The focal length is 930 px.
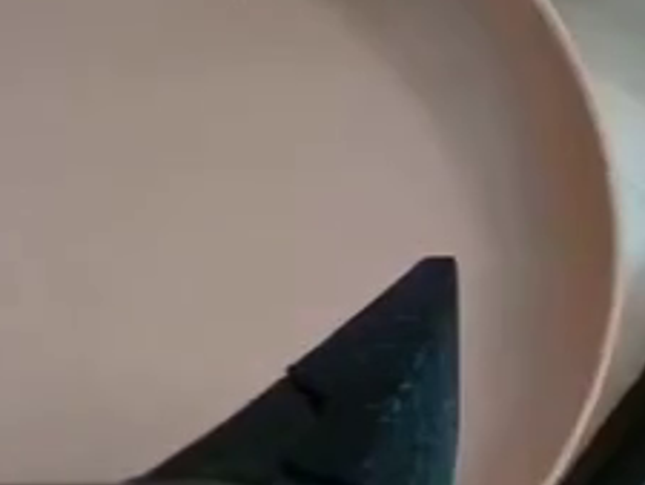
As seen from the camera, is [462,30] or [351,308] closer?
[462,30]

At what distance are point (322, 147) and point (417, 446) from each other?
0.090 m

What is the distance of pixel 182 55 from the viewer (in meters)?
0.149

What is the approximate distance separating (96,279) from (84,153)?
2.3 cm

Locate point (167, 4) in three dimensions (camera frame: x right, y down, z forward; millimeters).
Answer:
(-23, -36, 145)

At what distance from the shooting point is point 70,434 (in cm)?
18.2

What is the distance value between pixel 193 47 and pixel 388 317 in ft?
0.251

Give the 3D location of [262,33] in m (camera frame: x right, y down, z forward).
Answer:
(-0.009, -0.033, 0.148)

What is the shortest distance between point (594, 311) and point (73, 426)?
0.096m

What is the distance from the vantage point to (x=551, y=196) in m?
0.159

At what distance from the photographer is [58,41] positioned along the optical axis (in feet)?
0.482

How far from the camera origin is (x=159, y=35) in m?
0.147

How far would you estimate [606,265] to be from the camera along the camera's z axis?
0.160m

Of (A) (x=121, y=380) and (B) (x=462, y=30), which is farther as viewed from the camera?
(A) (x=121, y=380)

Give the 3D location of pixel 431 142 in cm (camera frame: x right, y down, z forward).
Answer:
(1.9, -1.7, 15.9)

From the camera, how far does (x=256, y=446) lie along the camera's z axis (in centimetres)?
6.6

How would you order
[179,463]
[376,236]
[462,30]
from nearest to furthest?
[179,463] < [462,30] < [376,236]

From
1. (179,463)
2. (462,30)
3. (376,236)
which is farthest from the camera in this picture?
(376,236)

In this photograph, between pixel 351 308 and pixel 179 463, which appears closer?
pixel 179 463

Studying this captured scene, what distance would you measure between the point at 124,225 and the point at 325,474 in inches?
4.25

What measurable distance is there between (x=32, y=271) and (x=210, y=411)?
4.2 centimetres

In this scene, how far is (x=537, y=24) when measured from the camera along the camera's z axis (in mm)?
140

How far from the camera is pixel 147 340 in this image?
17.4 cm
